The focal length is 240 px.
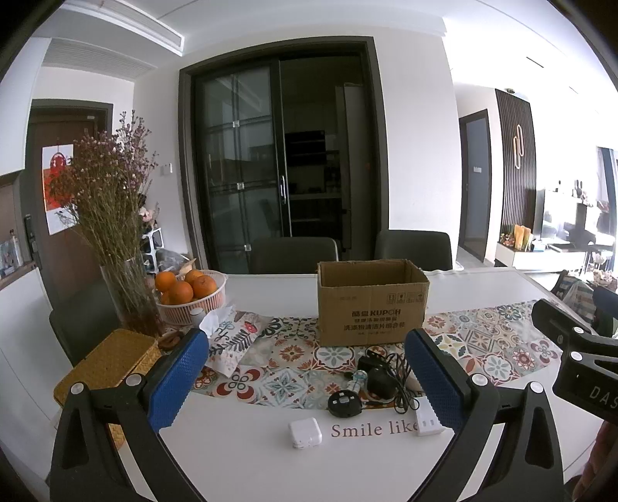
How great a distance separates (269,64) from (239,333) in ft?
6.27

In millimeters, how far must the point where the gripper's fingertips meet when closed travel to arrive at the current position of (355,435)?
299

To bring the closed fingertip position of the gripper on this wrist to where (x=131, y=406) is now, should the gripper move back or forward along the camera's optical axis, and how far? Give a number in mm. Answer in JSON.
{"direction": "back", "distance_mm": 80}

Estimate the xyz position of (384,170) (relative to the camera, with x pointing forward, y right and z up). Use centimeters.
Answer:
(147.7, 53.0, 63.2)

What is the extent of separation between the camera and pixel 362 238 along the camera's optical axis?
6.221 ft

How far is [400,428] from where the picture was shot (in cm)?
29.2

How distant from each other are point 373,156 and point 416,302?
1454mm

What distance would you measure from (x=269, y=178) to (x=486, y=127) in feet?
9.52

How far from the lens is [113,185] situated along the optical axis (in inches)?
14.50

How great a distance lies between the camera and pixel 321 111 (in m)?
1.69

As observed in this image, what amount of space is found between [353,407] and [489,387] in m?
0.33

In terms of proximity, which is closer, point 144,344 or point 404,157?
point 144,344

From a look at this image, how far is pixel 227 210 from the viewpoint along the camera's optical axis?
1.83 m

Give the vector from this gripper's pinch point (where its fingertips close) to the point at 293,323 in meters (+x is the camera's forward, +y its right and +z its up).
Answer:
(0.482, -0.034, -0.124)

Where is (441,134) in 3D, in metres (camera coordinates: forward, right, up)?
(1.327, 0.971, 0.923)

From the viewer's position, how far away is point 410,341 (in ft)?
0.34

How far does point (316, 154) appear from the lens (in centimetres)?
206.8

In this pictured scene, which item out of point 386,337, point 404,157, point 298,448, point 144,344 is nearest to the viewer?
point 298,448

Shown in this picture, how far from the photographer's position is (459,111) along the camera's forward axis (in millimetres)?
2568

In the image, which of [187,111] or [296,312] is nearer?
[296,312]

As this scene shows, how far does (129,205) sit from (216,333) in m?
0.35

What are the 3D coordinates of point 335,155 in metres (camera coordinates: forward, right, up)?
(2.030, 0.271, 0.987)

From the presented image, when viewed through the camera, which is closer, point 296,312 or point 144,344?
point 144,344

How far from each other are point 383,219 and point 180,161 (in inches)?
64.21

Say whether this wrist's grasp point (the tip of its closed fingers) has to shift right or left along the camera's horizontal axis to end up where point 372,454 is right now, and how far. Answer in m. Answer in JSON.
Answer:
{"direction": "right", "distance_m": 0.098}

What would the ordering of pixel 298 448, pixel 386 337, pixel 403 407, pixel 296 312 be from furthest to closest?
1. pixel 296 312
2. pixel 386 337
3. pixel 403 407
4. pixel 298 448

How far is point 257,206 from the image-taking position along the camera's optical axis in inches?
70.43
